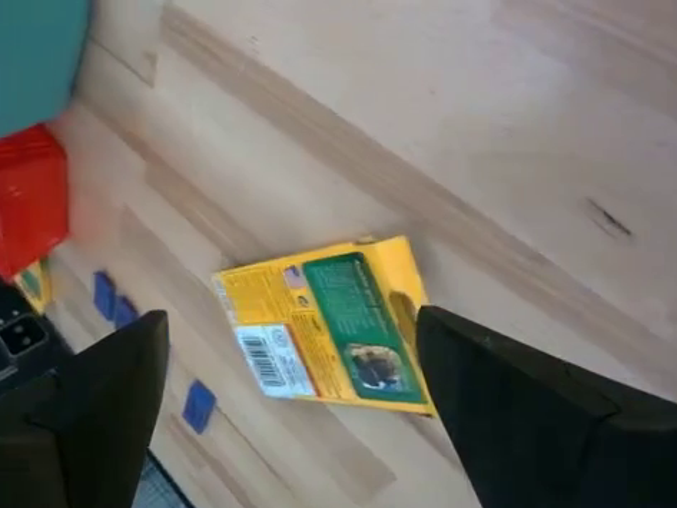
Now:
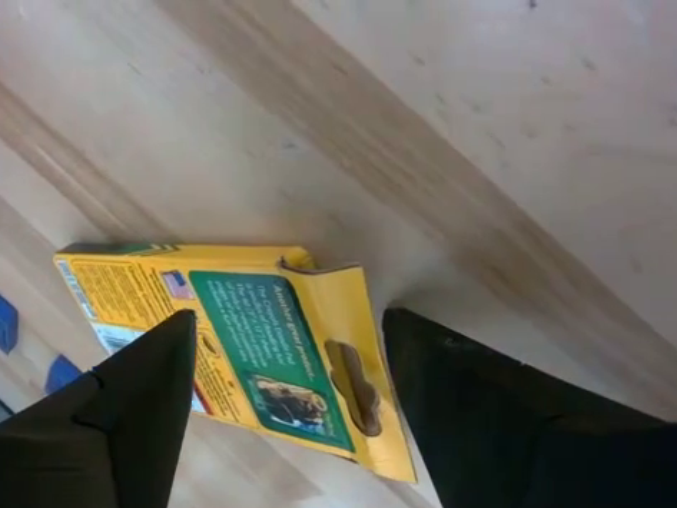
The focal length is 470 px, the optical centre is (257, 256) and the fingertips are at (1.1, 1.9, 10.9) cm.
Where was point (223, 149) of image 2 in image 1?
[302, 191]
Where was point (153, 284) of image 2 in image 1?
[279, 280]
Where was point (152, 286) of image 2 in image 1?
[277, 283]
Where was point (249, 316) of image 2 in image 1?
[341, 291]
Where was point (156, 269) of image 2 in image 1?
[280, 268]
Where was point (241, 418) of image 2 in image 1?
[342, 393]
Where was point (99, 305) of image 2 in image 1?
[240, 309]
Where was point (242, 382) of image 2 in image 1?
[341, 354]
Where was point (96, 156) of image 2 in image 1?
[230, 209]
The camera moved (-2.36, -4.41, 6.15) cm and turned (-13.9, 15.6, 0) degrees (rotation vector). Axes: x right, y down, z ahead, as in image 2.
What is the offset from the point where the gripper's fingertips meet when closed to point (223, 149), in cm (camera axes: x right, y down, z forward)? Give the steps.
Same point in image 1: (302, 191)
Lens distortion: small
Without the rotation = (302, 191) rotated by (13.9, -15.6, 0) degrees = (171, 66)
Shift in y = 66 - 149 = -83 px
Pixels from centre = 66 - 256 = -190 px
Depth = (focal length * move down - pixels from centre * move ahead) / shift = (470 * (-4.41) - (-190) * 6.15) / (-83) = (-2072.7 - (-1168.5)) / (-83) = -904.2 / (-83) = 10.9 cm
Right of the camera = (x - centre x) * depth / focal length = (223 - 257) * 10.9 / 470 = -0.8 cm
Down from the camera = (y - centre y) * depth / focal length = (149 - 256) * 10.9 / 470 = -2.5 cm
Offset = (right, down, depth) - fingertips = (-0.8, -2.5, 10.9) - (1.1, 1.9, 10.9) = (-1.9, -4.4, 0.0) cm
Would closing now pinch that exact spot? no
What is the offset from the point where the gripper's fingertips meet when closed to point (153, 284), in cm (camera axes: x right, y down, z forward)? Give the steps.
Same point in image 1: (279, 280)
Lens distortion: small
Without the rotation = (279, 280) rotated by (13.9, -15.6, 0) degrees = (148, 163)
Shift in y = 163 - 284 = -121 px
Pixels from centre = 163 - 256 = -93 px
Depth = (focal length * move down - pixels from centre * move ahead) / shift = (470 * (-4.41) - (-93) * 6.15) / (-121) = (-2072.7 - (-571.95)) / (-121) = -1500.75 / (-121) = 12.4 cm
Right of the camera = (x - centre x) * depth / focal length = (153 - 257) * 12.4 / 470 = -2.7 cm
Down from the camera = (y - centre y) * depth / focal length = (284 - 256) * 12.4 / 470 = 0.7 cm
Offset = (right, down, depth) - fingertips = (-2.7, 0.7, 12.4) - (1.1, 1.9, 10.9) = (-3.8, -1.2, 1.5) cm
Would closing now pinch that exact spot? no
